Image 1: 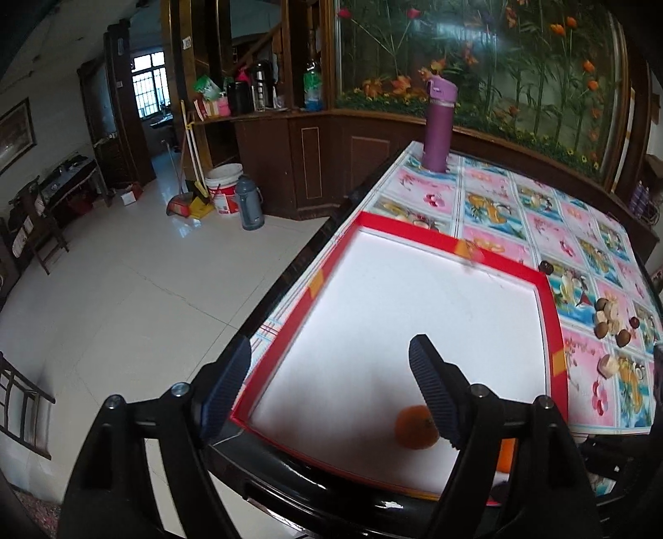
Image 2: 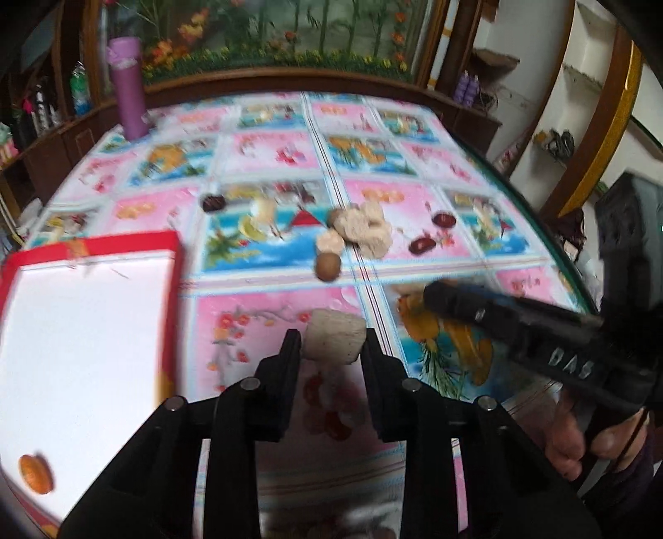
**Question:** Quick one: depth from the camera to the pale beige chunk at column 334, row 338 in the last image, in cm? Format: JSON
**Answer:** {"result_cm": 10.8}

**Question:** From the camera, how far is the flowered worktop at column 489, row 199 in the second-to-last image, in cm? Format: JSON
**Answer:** {"result_cm": 42.8}

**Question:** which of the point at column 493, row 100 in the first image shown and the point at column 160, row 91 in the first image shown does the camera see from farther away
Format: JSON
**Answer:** {"result": "point at column 160, row 91 in the first image shown"}

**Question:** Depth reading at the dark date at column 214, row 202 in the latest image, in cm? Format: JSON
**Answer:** {"result_cm": 22.3}

